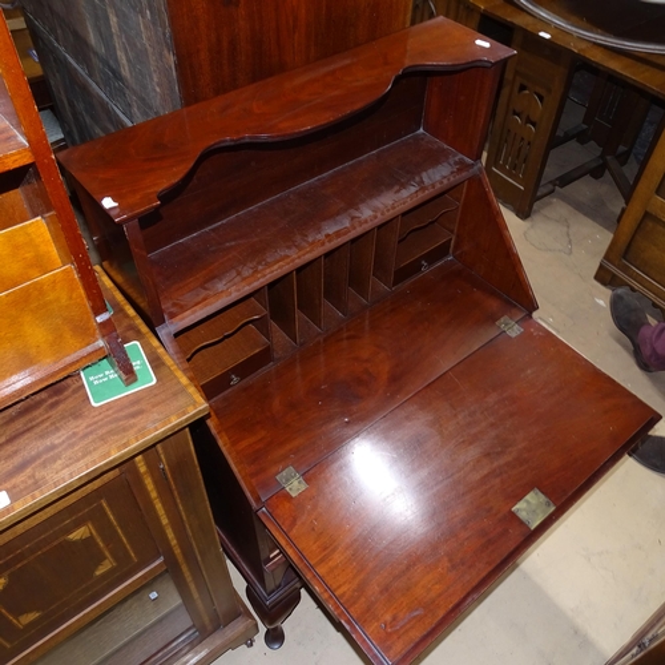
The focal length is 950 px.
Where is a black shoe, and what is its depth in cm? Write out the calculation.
Position in the image: (629, 321)
Opposite edges: (619, 287), (645, 371)
Size in pixels = √((645 − 619)² + (371 − 287)²) = 88 px
Real size ≈ 23.4 cm
Distance = focal length × real size ÷ size in pixels = 950 × 23.4 ÷ 88 = 252.6 cm
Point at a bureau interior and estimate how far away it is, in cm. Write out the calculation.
Position in the image: (315, 297)
Opposite edges: (190, 369), (456, 214)
Size in pixels = √((456 − 190)² + (369 − 214)²) = 308 px
Real size ≈ 56.7 cm
Distance = focal length × real size ÷ size in pixels = 950 × 56.7 ÷ 308 = 174.9 cm
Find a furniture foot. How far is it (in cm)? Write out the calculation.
Position in the image: (273, 613)
Opposite edges: (260, 589), (275, 648)
Size in pixels = √((275 − 260)² + (648 − 589)²) = 61 px
Real size ≈ 11.9 cm
Distance = focal length × real size ÷ size in pixels = 950 × 11.9 ÷ 61 = 185.3 cm
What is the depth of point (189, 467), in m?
1.441
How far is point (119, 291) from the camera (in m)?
1.499
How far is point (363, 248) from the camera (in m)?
1.742
